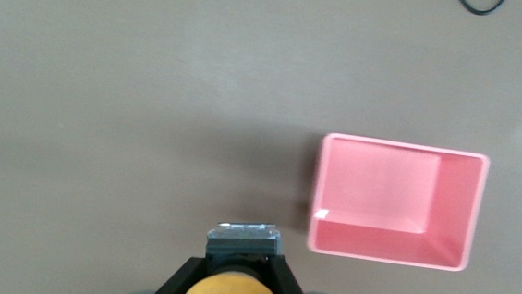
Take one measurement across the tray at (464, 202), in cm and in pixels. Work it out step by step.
True size ≈ 15.1 cm
Opposite edges: (312, 190), (477, 214)
Size in pixels = √((477 − 312)² + (214 − 190)²) = 167 px
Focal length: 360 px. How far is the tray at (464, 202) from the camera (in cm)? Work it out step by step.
Depth = focal length × true size ÷ size in pixels = 360 × 15.1 ÷ 167 = 32.6 cm
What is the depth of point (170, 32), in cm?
36.8
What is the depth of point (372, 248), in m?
0.344
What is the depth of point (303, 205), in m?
0.390
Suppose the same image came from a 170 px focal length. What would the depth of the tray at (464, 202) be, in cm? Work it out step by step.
Depth = focal length × true size ÷ size in pixels = 170 × 15.1 ÷ 167 = 15.4 cm
